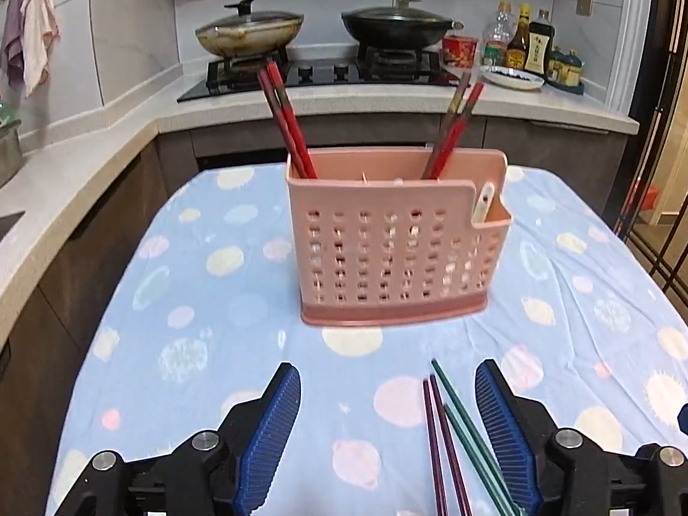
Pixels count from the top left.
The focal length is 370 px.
From the camera, which is not to the left of the other, the red chopstick seen at x=272, y=67 or the maroon chopstick seen at x=443, y=510?
=> the maroon chopstick
To slide the red chopstick seen at x=272, y=67 toward the maroon chopstick seen at x=443, y=510, which way should I push it, left or right, from the camera's view?
=> right
